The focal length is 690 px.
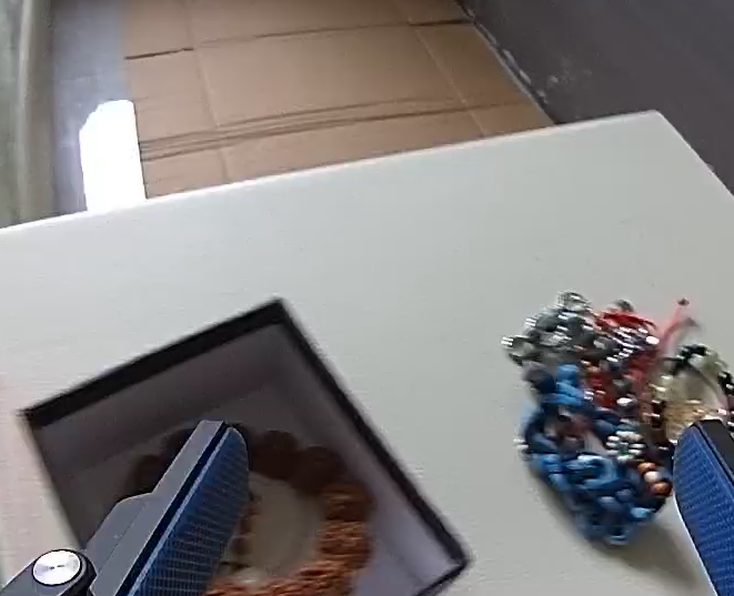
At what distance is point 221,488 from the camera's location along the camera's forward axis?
108mm

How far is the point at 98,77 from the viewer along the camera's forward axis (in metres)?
1.055

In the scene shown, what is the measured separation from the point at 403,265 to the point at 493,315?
50 millimetres

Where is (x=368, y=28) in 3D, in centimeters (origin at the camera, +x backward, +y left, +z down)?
(-121.8, 0.6, -50.4)

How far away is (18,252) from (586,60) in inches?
36.26

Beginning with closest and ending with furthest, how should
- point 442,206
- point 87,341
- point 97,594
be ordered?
point 97,594 < point 87,341 < point 442,206

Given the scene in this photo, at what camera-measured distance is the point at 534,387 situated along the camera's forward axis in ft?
0.956

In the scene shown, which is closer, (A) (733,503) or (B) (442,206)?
(A) (733,503)

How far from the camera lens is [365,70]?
1135 mm

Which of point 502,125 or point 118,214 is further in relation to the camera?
point 502,125

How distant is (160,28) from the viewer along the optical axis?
1.156m

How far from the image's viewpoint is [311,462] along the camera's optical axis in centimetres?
24.7

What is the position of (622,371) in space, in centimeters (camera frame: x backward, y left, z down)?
(-29.2, -11.4, 3.4)

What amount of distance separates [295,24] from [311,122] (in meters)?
0.289

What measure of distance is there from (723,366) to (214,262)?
0.836ft

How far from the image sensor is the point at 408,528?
8.52 inches

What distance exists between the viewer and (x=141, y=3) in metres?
1.199

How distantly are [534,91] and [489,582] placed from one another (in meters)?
1.041

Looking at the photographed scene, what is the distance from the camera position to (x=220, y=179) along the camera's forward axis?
0.948 meters

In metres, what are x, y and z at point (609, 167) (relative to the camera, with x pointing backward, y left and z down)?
(-0.391, -0.146, -0.079)

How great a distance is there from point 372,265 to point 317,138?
2.394 feet

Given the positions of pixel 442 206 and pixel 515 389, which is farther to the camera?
pixel 442 206

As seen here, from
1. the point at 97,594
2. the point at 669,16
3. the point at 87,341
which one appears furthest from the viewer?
the point at 669,16
